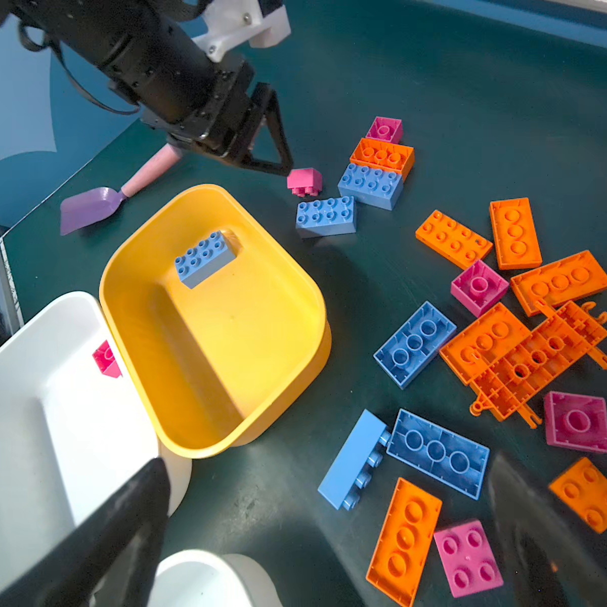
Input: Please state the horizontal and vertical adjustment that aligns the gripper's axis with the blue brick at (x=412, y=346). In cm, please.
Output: 7.9 cm to the right and 8.9 cm down
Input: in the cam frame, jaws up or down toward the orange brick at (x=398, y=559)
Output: down
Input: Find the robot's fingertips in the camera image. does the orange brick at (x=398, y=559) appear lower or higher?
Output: lower
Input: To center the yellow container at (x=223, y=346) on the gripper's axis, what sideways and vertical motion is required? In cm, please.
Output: 9.7 cm to the left and 12.7 cm down
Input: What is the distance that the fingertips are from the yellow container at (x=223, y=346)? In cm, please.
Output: 27.5 cm
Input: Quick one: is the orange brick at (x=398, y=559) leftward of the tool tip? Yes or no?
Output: no
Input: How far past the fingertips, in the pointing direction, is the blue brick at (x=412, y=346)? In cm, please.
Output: 17.0 cm
